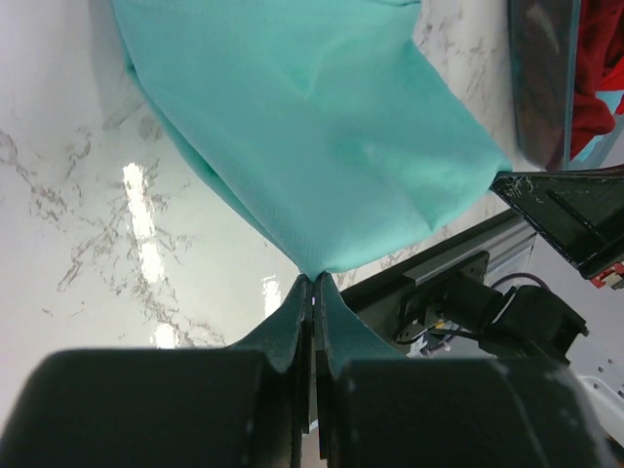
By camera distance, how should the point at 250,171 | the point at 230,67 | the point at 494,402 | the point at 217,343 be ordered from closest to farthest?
1. the point at 494,402
2. the point at 250,171
3. the point at 230,67
4. the point at 217,343

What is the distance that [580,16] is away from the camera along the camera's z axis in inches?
12.75

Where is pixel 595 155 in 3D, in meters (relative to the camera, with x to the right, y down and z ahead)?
(0.377, -0.109, 0.512)

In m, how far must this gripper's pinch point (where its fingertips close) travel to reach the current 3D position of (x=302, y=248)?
0.01

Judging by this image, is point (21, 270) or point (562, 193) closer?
point (21, 270)

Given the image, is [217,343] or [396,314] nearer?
[217,343]

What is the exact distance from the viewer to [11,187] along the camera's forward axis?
173 mm

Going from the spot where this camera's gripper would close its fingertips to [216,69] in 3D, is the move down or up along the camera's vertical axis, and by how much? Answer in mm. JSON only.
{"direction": "up", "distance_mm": 106}

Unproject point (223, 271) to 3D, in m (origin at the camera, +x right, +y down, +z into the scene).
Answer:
(-0.066, 0.025, 0.268)

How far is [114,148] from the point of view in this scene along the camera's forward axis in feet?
0.64

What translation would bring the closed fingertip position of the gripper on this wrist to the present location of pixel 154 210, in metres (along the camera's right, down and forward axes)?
(-0.093, -0.034, 0.071)

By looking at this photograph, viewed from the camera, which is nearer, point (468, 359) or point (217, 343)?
point (468, 359)

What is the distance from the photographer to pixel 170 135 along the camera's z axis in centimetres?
19.7

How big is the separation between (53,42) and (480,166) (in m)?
0.24

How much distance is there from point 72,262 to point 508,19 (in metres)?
0.45

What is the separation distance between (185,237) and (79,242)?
59 millimetres

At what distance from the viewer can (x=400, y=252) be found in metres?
0.41

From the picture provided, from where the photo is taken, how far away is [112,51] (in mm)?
180

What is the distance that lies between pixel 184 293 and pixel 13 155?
12.2 cm

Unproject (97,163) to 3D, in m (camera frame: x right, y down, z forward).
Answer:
(-0.112, -0.037, 0.193)

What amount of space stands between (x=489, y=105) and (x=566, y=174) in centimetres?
21.5

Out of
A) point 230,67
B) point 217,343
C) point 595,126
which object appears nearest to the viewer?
point 230,67

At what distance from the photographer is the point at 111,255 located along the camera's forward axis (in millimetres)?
213

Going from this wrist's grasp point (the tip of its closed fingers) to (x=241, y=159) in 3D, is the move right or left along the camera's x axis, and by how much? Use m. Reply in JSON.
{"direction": "left", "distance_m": 0.033}

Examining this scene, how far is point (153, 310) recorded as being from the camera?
0.24m

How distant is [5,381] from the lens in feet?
0.66

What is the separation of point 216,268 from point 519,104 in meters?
0.41
